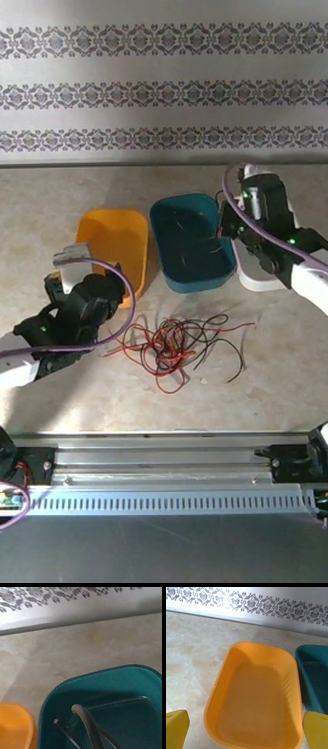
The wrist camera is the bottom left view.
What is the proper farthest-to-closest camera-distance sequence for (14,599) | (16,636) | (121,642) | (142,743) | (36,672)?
(16,636) → (14,599) → (36,672) → (121,642) → (142,743)

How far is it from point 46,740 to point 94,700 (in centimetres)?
9.0

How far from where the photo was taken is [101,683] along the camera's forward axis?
34.2 cm

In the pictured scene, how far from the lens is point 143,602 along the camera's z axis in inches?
18.32

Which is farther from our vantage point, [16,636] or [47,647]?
[16,636]

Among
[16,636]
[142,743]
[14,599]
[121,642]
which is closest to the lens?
[142,743]

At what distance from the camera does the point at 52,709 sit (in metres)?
0.339

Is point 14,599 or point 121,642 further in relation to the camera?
point 14,599

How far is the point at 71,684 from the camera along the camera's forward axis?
341mm

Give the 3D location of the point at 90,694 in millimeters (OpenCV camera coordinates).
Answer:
(13, 36, 355)

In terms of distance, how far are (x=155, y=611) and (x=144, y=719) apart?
231 millimetres

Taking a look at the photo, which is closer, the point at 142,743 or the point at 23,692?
the point at 142,743

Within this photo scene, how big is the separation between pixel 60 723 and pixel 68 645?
17.4 cm

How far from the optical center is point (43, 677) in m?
0.457

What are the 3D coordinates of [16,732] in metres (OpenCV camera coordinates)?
(-0.100, 0.101, 0.403)

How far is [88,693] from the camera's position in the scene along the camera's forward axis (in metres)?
0.354

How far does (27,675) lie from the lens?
1.551ft

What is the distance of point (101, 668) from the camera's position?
421 millimetres

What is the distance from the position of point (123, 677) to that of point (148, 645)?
0.110m

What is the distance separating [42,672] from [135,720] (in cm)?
19.9

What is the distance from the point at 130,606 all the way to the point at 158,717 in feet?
0.770

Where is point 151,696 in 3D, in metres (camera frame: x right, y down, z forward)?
(0.094, 0.037, 0.335)

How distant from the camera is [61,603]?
50.5 centimetres
